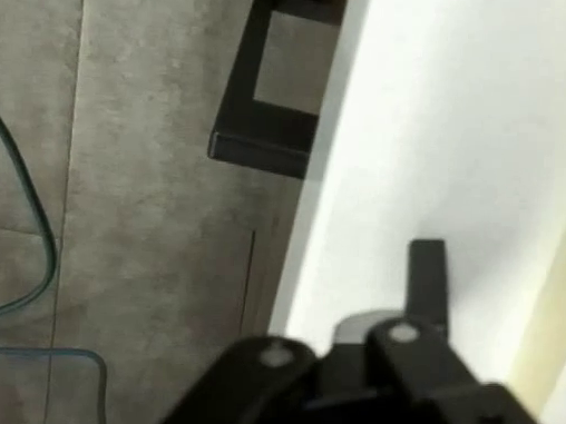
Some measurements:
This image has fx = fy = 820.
**Let me know the depth of pixel (88, 2). Give it in centimetres. Number only.**
102.4

**Let me know the depth of pixel (48, 96). Give it in centimetres. Number only.**
108.5

**Let me know the depth of pixel (54, 258). Give it in centimetres. Number only.**
120.2

**Let me know the depth of pixel (80, 171). Give it in centimetres. Number only.**
113.4

**Let me know the depth of pixel (246, 55). Give it in centimetres. Number only.**
33.0

